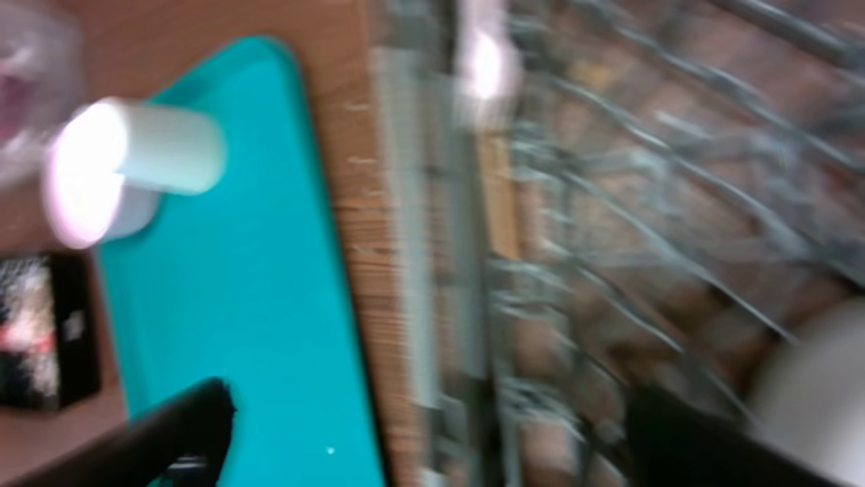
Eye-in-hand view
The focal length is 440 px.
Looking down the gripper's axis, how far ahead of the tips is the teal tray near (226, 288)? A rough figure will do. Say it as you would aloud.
Twenty-seven centimetres.
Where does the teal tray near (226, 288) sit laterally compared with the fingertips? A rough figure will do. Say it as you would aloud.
Left nineteen centimetres.
